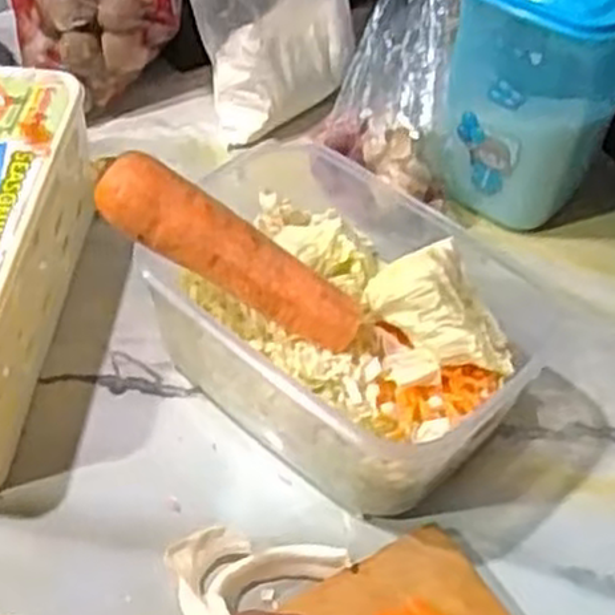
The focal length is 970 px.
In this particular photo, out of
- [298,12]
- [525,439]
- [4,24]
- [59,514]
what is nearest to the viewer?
[59,514]

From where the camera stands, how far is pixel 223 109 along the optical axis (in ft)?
2.205

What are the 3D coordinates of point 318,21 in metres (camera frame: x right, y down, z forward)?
(0.004, -0.189, 0.668)

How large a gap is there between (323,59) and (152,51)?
0.384 ft

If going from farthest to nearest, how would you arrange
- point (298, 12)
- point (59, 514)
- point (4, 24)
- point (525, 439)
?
1. point (4, 24)
2. point (298, 12)
3. point (525, 439)
4. point (59, 514)

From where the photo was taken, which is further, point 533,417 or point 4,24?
point 4,24

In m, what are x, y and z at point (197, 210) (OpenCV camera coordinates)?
(-0.054, -0.047, 0.470)

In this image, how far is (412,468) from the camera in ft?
1.491

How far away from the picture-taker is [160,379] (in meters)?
0.544

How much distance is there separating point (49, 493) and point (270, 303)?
15.3 cm

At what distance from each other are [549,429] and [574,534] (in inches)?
2.53

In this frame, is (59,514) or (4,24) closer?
(59,514)

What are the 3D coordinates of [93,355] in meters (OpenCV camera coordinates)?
(-0.125, 0.028, 0.552)

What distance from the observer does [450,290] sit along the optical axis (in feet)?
1.615

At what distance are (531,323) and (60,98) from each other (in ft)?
0.999

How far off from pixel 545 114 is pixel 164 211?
9.41 inches

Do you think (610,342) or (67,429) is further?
(610,342)

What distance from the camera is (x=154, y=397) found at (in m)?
0.538

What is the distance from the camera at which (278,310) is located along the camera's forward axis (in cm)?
48.4

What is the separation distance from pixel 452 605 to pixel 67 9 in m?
0.450

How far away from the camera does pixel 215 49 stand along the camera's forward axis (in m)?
0.672

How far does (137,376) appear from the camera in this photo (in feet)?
1.791

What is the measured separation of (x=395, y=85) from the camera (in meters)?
0.612
